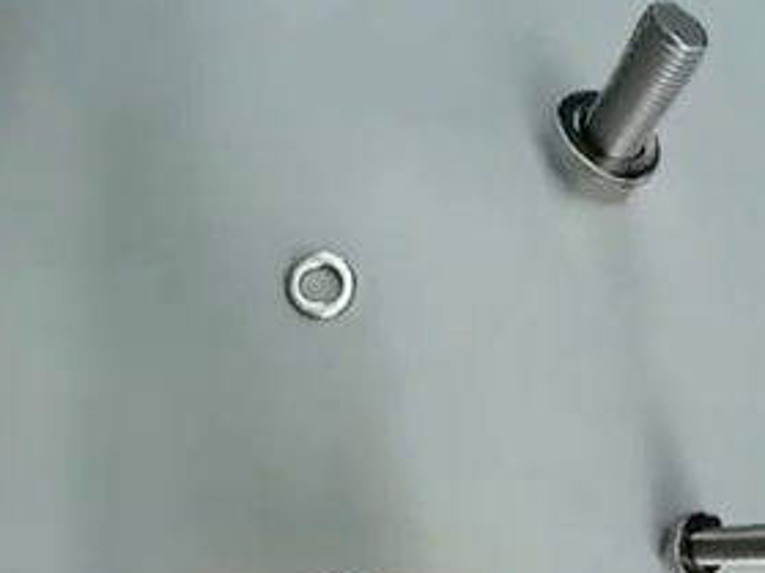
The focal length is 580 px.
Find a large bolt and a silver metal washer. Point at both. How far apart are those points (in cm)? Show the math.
Large bolt: at (604, 127), depth ~ 14.2 cm
Silver metal washer: at (316, 308), depth ~ 15.3 cm
Difference across the image ~ 9.8 cm
Depth difference = 15.3 - 14.2 = 1.1 cm
Distance = sqrt(difference across the image**2 + depth difference**2) = sqrt(9.8**2 + 1.1**2) = 9.9 cm
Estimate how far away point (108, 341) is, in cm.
15.4
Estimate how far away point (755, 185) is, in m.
0.17
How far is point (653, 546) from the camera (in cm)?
13.3
